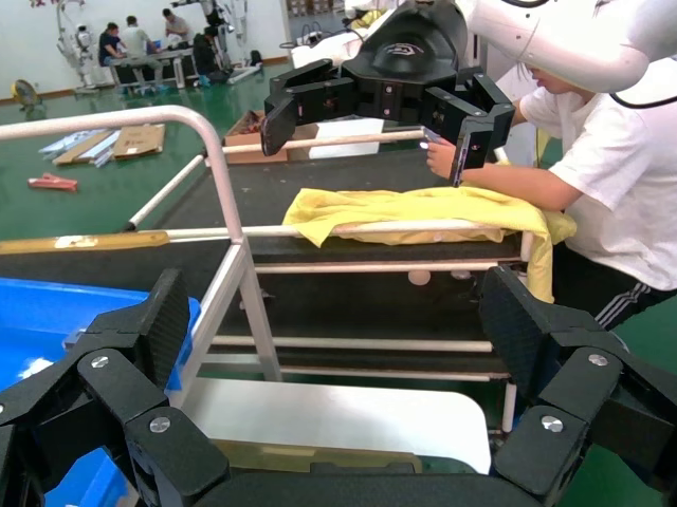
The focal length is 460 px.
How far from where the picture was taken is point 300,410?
750 millimetres

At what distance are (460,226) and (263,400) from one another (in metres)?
0.608

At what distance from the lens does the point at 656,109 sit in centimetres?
90.8

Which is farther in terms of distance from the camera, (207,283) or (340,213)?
(340,213)

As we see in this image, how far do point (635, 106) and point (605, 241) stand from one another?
31.8cm

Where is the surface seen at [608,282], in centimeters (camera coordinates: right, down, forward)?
(63.1, 6.9, 111.9)

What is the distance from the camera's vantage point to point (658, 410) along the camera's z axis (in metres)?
0.102

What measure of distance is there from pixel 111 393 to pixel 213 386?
2.458ft

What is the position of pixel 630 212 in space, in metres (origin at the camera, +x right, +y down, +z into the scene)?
(0.624, -0.087, 1.026)

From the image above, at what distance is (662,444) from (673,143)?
1.033m

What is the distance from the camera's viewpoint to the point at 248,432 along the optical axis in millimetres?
708

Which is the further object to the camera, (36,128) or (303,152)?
(303,152)

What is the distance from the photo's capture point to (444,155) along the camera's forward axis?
4.289 ft

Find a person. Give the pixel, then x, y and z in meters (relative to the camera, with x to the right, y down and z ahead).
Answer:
(640, 180), at (0.616, -0.150, 0.983)

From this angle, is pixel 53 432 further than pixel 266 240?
No

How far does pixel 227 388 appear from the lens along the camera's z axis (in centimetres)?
78.6

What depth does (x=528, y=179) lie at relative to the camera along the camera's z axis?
3.519 feet

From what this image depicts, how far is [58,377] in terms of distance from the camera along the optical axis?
9.9 cm
